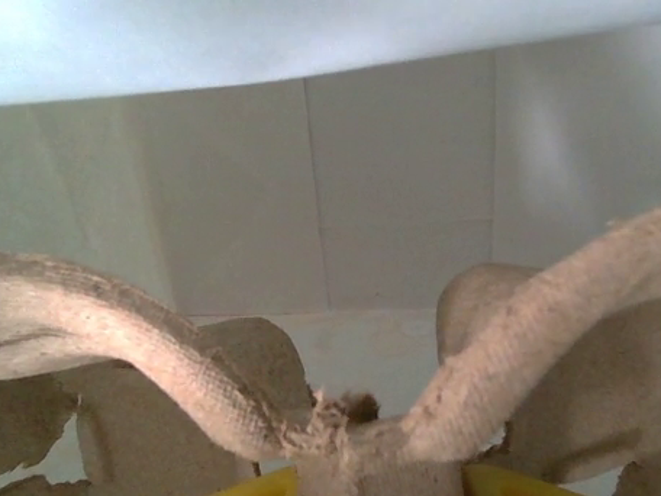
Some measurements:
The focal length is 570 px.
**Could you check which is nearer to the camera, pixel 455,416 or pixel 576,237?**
pixel 455,416

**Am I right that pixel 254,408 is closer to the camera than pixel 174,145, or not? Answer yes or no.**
yes

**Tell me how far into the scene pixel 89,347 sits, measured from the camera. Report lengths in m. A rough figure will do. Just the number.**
0.07

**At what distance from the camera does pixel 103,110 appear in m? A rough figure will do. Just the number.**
0.23

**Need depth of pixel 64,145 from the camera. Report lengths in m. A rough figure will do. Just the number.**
0.24

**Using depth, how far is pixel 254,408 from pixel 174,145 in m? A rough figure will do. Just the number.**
0.19

